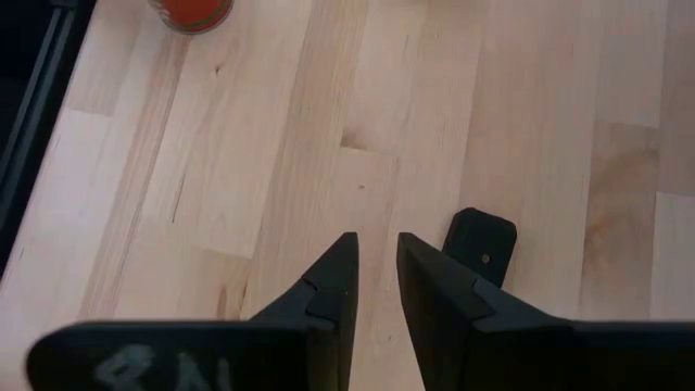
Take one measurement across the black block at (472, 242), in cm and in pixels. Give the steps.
True size ≈ 4.3 cm
Endpoints: (448, 234), (510, 256)
Size in pixels = √((510 - 448)² + (256 - 234)²) = 66 px
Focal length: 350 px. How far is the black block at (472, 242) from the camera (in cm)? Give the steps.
Distance from the camera = focal length · true size / size in pixels = 350 · 4.3 / 66 = 22.8 cm
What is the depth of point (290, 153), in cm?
27.2
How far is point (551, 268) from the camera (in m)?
0.253
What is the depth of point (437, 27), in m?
0.285
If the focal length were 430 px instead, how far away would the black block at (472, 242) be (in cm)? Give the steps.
Distance from the camera = focal length · true size / size in pixels = 430 · 4.3 / 66 = 28.0 cm
